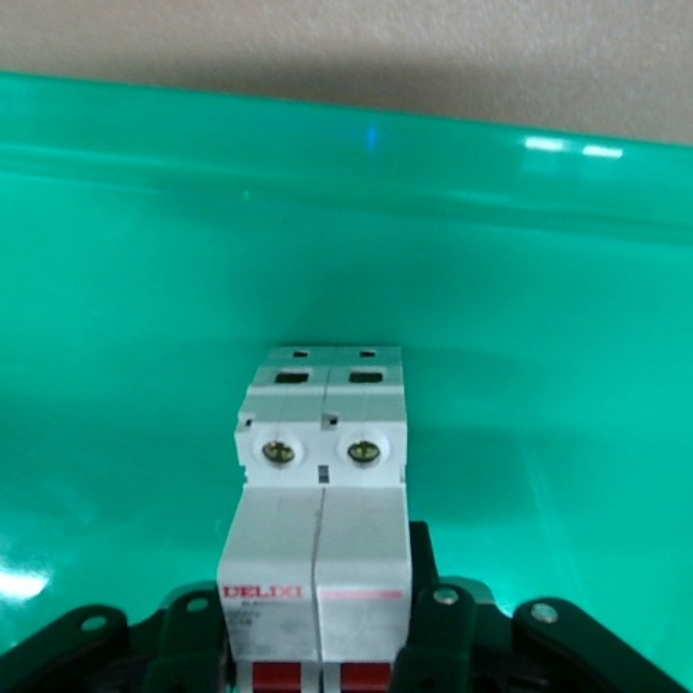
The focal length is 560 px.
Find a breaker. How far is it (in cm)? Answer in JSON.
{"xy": [316, 556], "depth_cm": 10.8}
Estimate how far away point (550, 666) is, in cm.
9.9
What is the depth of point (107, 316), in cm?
15.5
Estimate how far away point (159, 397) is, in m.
0.17
